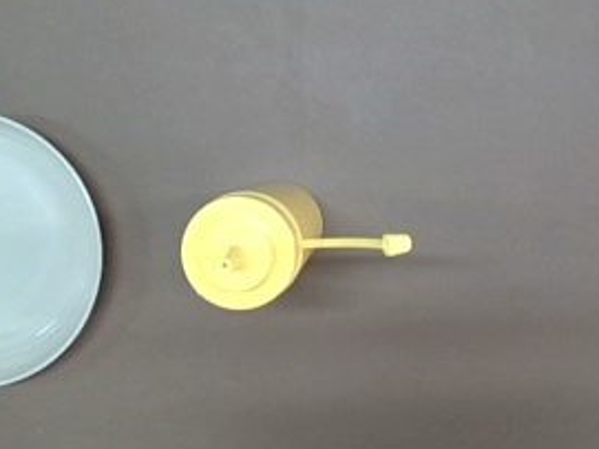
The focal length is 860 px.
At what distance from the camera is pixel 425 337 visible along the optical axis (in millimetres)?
618

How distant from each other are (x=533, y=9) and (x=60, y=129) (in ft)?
1.145

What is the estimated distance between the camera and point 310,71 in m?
0.610

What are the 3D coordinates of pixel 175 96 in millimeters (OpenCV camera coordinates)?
(-88, -92, 623)

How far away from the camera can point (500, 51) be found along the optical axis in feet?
1.948

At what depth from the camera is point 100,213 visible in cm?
63.7

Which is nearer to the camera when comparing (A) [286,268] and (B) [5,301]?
(A) [286,268]

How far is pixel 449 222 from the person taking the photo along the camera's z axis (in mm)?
608

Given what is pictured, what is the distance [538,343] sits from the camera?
23.99 inches

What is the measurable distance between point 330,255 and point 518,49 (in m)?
0.198

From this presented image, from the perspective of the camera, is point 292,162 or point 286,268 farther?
point 292,162

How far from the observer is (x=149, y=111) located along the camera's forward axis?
0.626 metres

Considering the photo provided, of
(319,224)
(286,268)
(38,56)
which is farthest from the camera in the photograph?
(38,56)

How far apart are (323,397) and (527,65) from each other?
281 millimetres

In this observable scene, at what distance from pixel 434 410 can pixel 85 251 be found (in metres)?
0.278

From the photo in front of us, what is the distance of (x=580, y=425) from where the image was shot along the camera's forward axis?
61.1cm

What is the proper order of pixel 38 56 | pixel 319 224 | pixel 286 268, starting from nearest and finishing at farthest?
pixel 286 268 < pixel 319 224 < pixel 38 56

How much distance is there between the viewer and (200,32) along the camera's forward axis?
24.28 inches

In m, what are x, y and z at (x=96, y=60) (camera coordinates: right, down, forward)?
(-0.145, -0.117, 0.627)

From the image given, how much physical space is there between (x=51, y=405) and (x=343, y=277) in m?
0.239

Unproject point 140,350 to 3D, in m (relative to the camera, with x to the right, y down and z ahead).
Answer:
(-0.116, 0.093, 0.642)

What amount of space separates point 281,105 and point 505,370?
251mm

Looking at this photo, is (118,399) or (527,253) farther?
(118,399)
